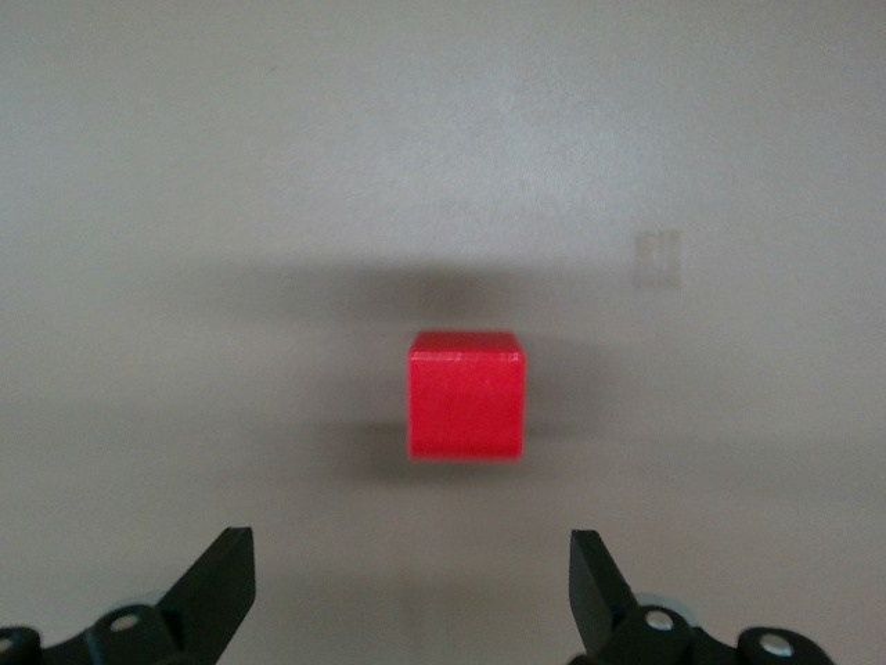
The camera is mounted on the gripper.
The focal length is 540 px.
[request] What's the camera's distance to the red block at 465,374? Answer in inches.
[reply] 8.6 inches
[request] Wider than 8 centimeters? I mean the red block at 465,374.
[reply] No
